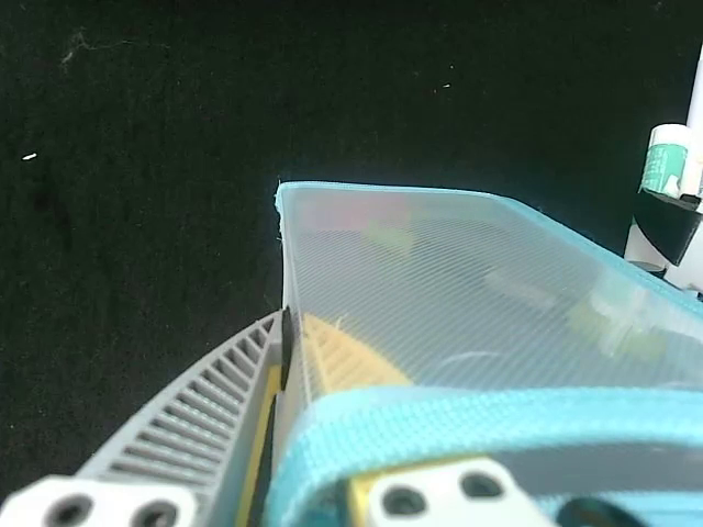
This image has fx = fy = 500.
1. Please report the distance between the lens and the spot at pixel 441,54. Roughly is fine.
The camera sees the spot at pixel 441,54 at a depth of 328 millimetres.
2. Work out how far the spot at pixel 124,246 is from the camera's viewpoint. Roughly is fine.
From where the picture was taken, the spot at pixel 124,246 is about 346 millimetres away.
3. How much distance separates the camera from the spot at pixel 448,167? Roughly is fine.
Relative to the camera, the spot at pixel 448,167 sits at a depth of 328 millimetres.
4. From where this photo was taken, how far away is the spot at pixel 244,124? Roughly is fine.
The photo places the spot at pixel 244,124 at a depth of 347 millimetres.
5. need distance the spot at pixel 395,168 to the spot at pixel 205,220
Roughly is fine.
The real-world distance between the spot at pixel 395,168 and the spot at pixel 205,220 is approximately 135 millimetres.
